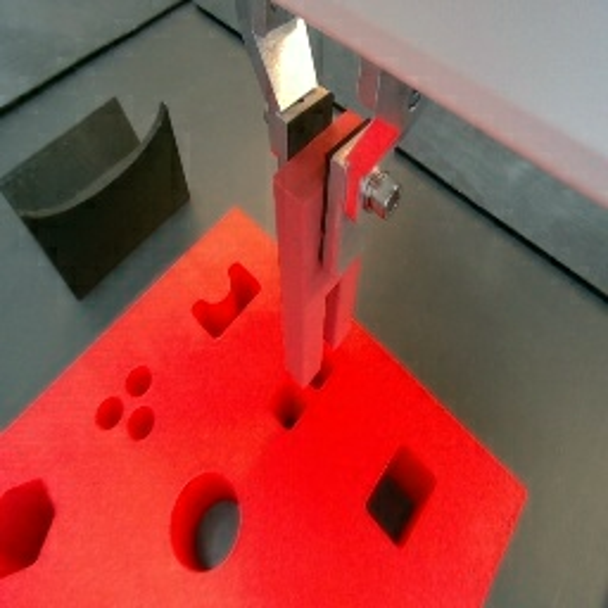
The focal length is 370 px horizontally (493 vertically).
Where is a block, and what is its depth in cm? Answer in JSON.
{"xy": [355, 485], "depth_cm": 19.4}
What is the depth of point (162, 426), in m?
0.21
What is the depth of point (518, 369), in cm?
27.5
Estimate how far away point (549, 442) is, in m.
0.25
